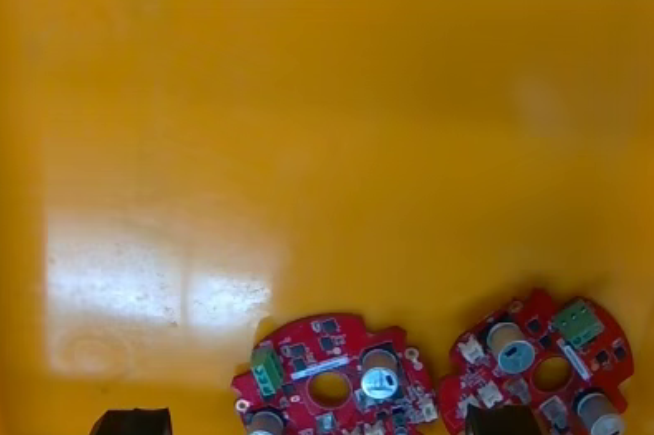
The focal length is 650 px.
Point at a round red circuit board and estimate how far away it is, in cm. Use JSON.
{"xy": [282, 381], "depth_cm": 29.2}
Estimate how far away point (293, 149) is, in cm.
26.5
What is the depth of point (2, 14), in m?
0.249
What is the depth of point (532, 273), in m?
0.283
